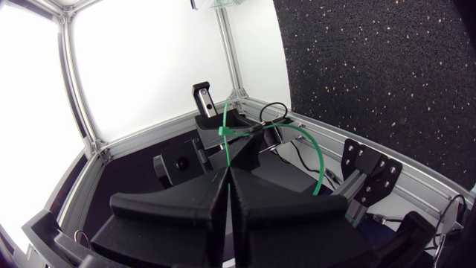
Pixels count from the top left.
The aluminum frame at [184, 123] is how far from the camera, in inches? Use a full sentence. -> The distance from the camera to the aluminum frame at [184, 123] is 29.6in.
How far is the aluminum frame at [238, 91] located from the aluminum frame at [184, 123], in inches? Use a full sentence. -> A straight line from the aluminum frame at [238, 91] to the aluminum frame at [184, 123] would be 11.7in long.
